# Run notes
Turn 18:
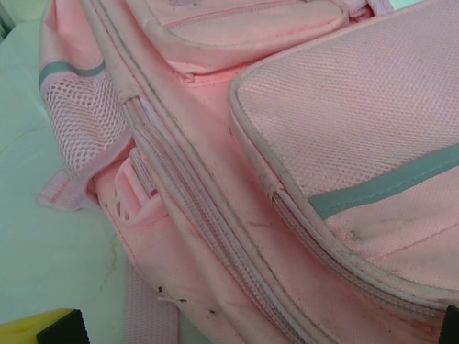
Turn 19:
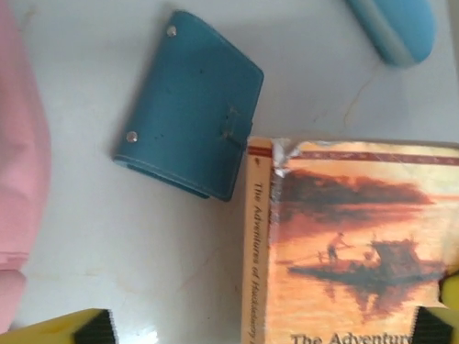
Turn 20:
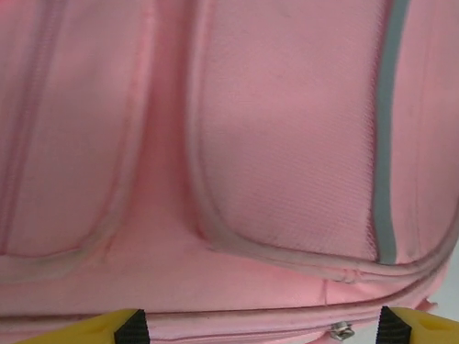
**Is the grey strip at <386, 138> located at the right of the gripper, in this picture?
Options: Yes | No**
Yes

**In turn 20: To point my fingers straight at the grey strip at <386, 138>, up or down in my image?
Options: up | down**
up

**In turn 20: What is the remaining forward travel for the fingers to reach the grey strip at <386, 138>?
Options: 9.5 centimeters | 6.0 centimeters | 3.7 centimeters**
9.5 centimeters

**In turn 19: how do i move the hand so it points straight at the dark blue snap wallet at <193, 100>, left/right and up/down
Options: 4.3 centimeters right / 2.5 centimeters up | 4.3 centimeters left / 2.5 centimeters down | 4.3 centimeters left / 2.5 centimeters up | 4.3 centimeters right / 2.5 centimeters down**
4.3 centimeters left / 2.5 centimeters up

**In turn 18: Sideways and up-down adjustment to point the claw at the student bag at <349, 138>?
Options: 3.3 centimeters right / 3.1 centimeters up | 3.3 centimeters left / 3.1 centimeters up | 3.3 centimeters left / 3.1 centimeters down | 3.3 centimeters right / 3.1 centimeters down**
3.3 centimeters right / 3.1 centimeters up

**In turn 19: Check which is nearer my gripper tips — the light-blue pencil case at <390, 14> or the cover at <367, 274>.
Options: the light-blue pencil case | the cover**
the cover

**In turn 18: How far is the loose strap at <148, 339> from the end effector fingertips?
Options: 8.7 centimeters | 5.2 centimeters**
8.7 centimeters

